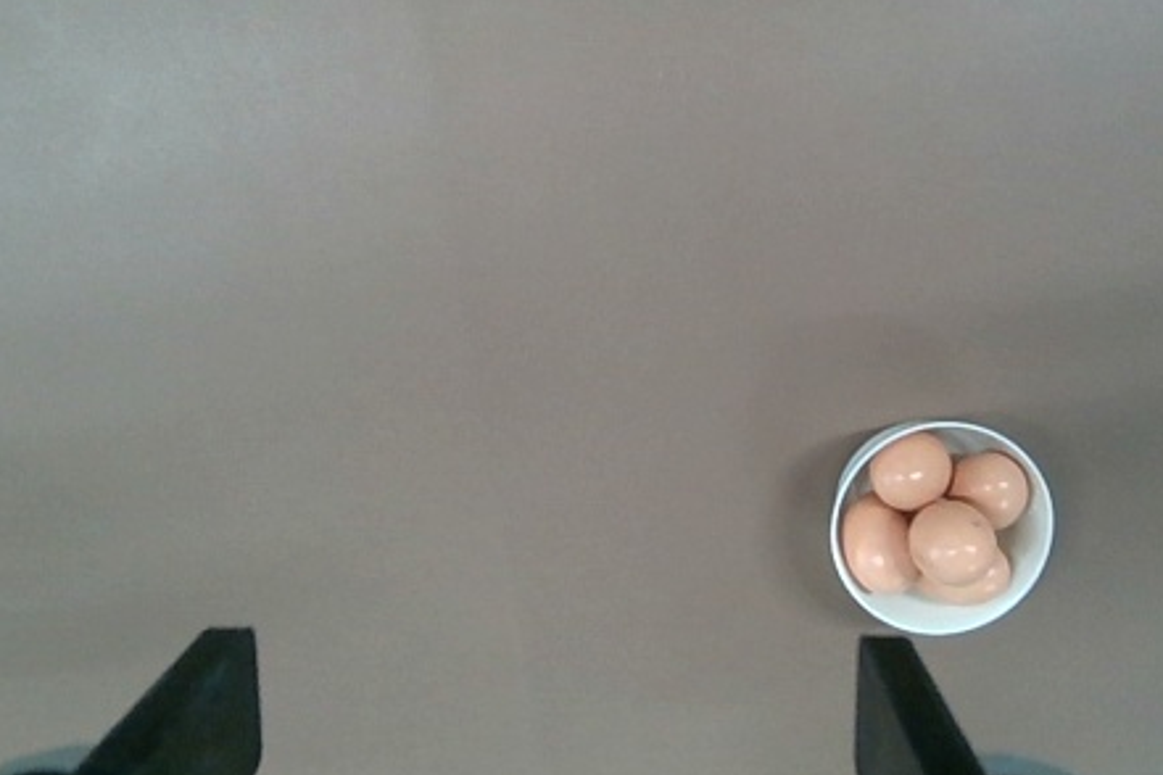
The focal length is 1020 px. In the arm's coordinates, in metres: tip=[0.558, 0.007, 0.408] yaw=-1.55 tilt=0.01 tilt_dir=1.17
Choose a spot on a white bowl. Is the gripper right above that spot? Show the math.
White bowl: pixel (945, 623)
Going straight down, the gripper lands at: (617, 313)
Offset right in the picture ≈ 0.175 m
Offset up in the picture ≈ -0.165 m
Picture right, in the arm's axes = (cos(yaw), sin(yaw)) = (cos(-1.55), sin(-1.55)) = (0.021, -1.000)
Picture up, in the arm's axes = (-sin(yaw), cos(yaw)) = (1.000, 0.021)
Move = offset right × picture right + offset up × picture up = 0.175 × (0.021, -1.000) + (-0.165) × (1.000, 0.021) = (-0.161, -0.178) m
Target = tip + move = (0.558, 0.007) + (-0.161, -0.178) = (0.397, -0.171) m
Distance to move = √((-0.161)² + (-0.178)²) = 0.240 m
Lined up (within 0.02 m)? 0.240 ≥ 0.02, so no
